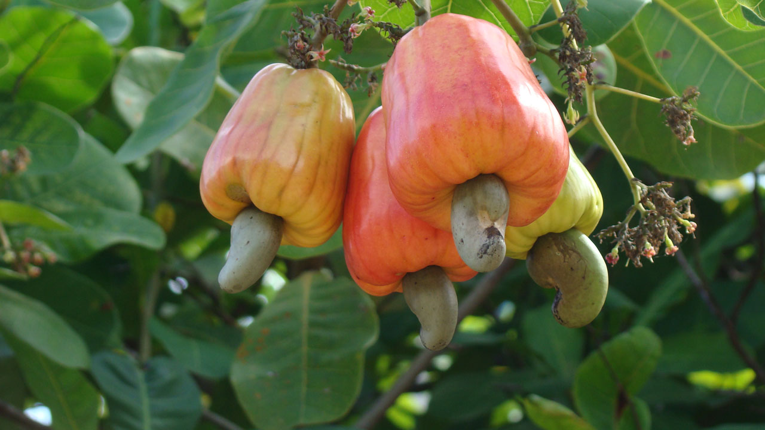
The range from the camera to the green cashew nut located at (x=570, y=275) is 14 in.
Relative to the camera, the grey cashew nut located at (x=480, y=221) sits at a depth of 13 in.
Checking the green leaf located at (x=96, y=233) against the hanging fruit cluster located at (x=412, y=176), the one with less depth is the hanging fruit cluster.
The depth at the orange cashew apple located at (x=471, y=135) is 13 in.
Along the camera's viewing axis, pixel (x=337, y=149) is 15 in out.
The distance from the camera to pixel (x=656, y=153) comes out to 21 in.
